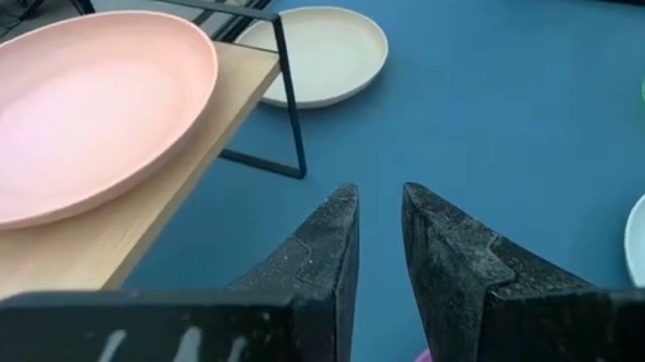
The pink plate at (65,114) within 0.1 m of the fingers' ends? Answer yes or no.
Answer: No
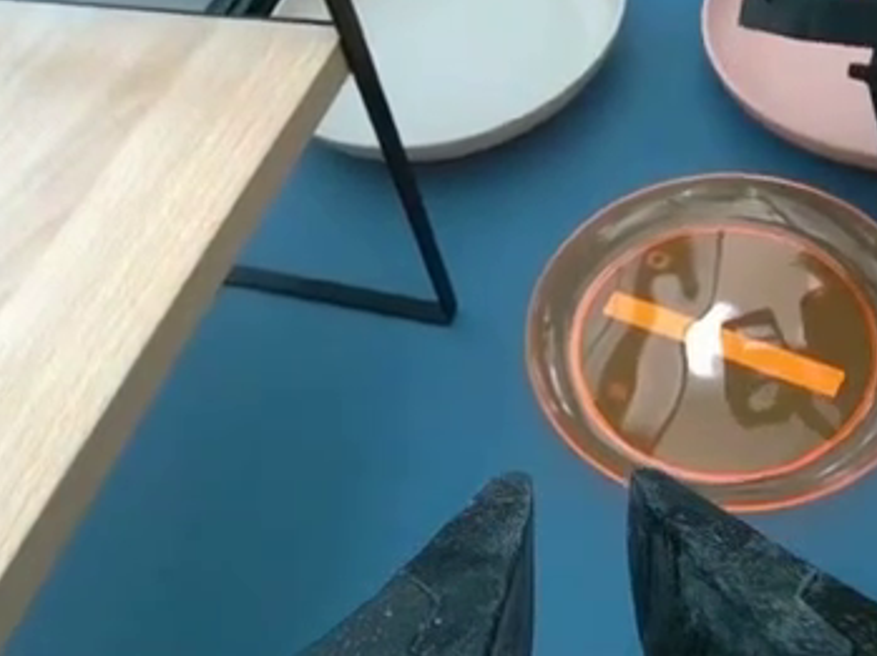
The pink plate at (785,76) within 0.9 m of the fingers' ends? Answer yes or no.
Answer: Yes
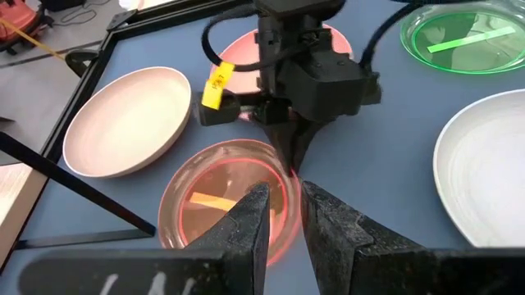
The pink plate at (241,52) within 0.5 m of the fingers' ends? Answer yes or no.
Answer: Yes
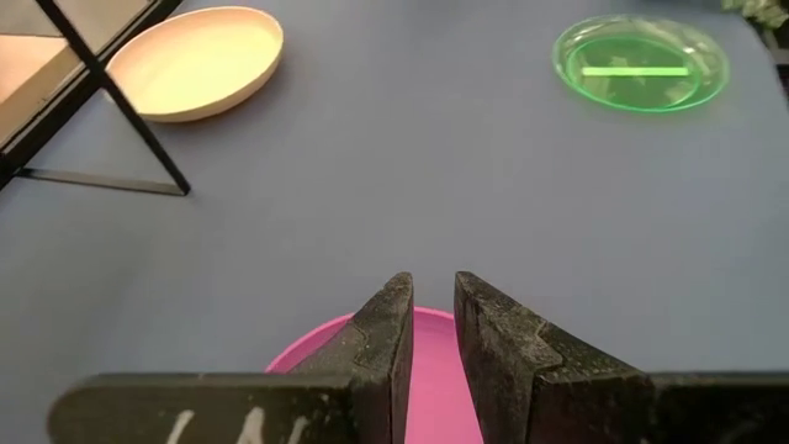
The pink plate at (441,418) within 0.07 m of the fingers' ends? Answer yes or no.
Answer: No
